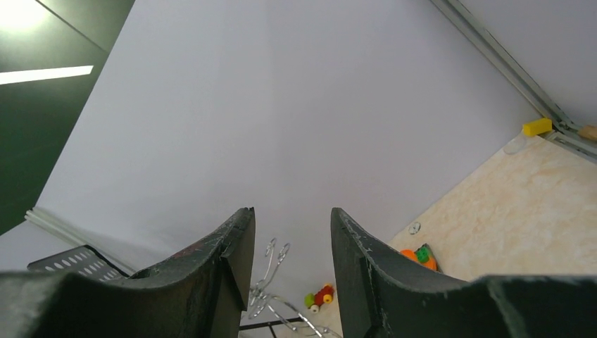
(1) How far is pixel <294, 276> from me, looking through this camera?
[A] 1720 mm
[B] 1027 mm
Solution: B
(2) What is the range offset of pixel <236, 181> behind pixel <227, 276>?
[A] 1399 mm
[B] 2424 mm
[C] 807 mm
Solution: C
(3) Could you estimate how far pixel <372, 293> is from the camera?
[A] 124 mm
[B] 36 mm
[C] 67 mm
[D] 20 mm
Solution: C
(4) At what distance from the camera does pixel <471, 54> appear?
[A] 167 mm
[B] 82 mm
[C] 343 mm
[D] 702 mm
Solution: D
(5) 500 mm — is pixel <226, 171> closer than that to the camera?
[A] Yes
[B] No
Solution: B
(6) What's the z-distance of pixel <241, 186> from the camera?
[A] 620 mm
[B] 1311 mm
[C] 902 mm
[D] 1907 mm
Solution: C
